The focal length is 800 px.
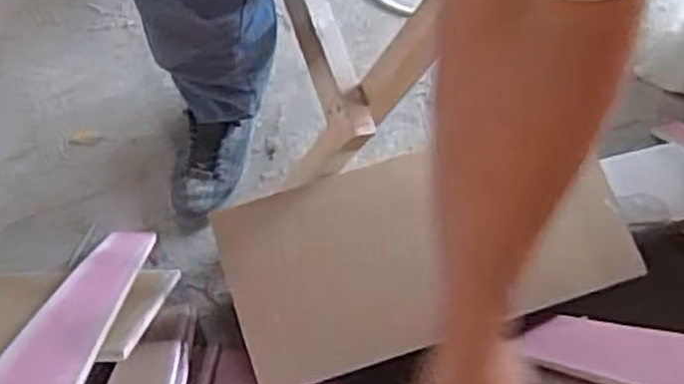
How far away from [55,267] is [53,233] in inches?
2.21

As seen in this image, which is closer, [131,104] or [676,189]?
[676,189]

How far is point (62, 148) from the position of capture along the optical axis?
1.23 m

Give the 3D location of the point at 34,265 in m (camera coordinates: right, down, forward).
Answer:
(-0.466, 0.112, 1.172)

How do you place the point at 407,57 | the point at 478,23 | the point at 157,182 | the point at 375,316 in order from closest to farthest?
the point at 478,23 < the point at 407,57 < the point at 375,316 < the point at 157,182

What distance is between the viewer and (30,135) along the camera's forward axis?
1237 millimetres

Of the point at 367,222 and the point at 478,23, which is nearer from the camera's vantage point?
the point at 478,23

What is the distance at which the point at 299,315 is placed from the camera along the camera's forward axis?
0.96 m

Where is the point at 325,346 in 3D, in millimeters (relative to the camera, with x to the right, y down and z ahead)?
(-20, 183, 947)

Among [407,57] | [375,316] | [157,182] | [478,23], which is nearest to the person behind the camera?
[478,23]

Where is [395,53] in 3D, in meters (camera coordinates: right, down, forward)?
(0.054, -0.143, 0.830)

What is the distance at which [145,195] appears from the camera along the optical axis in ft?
3.97

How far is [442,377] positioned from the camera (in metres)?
0.52

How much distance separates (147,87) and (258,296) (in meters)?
0.47

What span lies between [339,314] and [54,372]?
44.8 cm

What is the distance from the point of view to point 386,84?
0.85m

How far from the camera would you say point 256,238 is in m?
0.98

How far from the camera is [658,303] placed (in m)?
1.35

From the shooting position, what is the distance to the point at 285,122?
1.26 meters

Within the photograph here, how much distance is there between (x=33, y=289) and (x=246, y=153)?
381 millimetres

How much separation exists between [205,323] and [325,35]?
19.28 inches

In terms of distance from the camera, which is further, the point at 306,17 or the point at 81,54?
the point at 81,54

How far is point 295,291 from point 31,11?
0.69 meters
